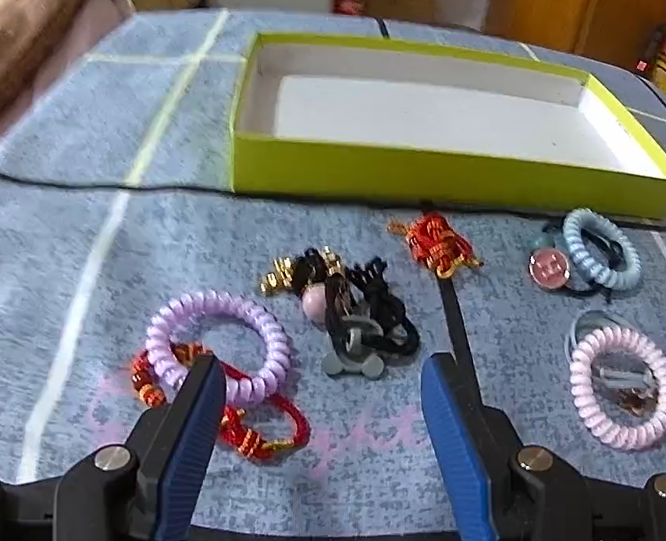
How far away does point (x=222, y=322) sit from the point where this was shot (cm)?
roughly 18 cm
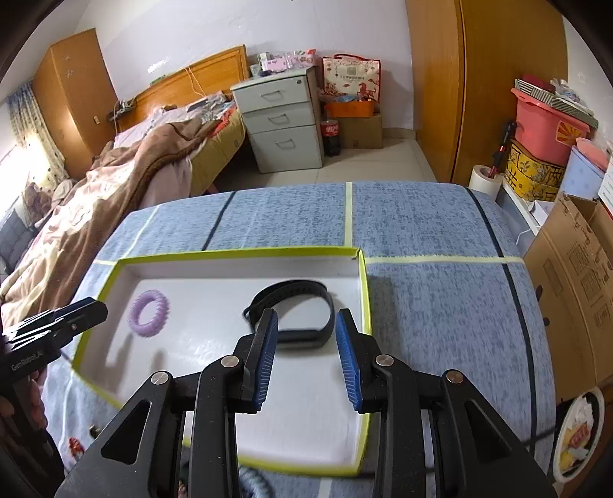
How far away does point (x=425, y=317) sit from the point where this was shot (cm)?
roughly 15 cm
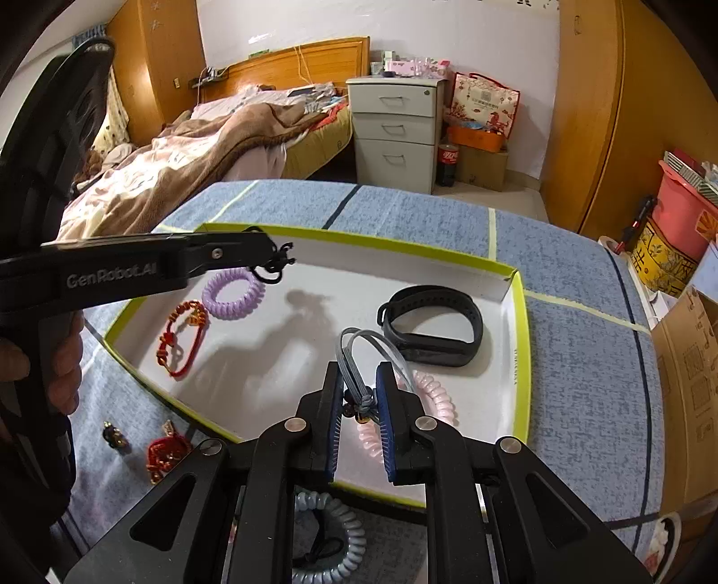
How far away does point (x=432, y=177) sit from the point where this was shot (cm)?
roughly 122 cm
